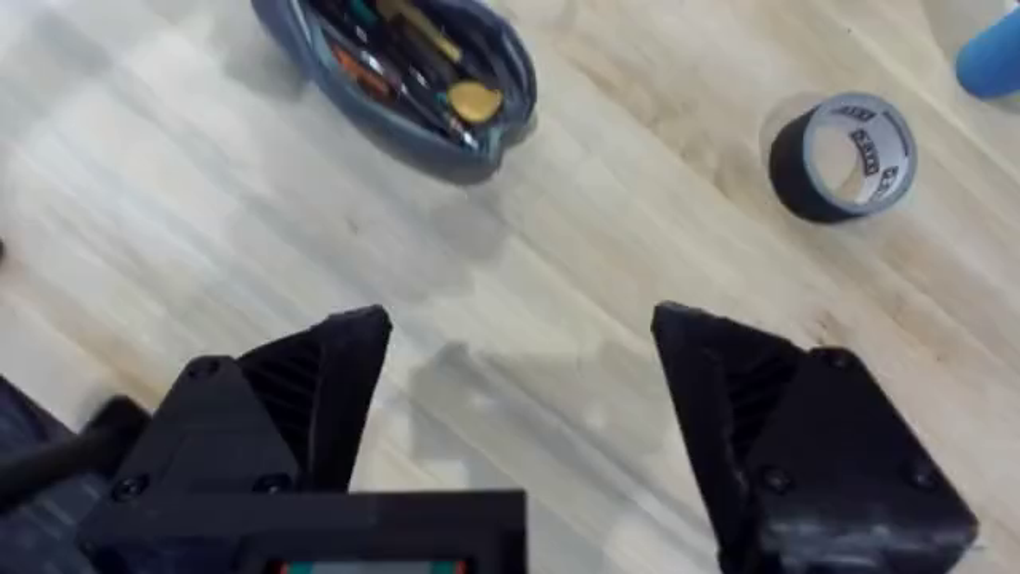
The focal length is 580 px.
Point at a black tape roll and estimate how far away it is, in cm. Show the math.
Location: (858, 114)
Edge pixels: (816, 108), (869, 215)
Apparent size = √((869 − 816)² + (215 − 108)²) = 119 px
Physical size ≈ 9.0 cm
Distance from the camera = focal length × physical size / apparent size = 580 × 9.0 / 119 = 43.9 cm
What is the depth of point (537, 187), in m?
0.46
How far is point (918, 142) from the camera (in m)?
0.50
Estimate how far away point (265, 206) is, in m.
0.44
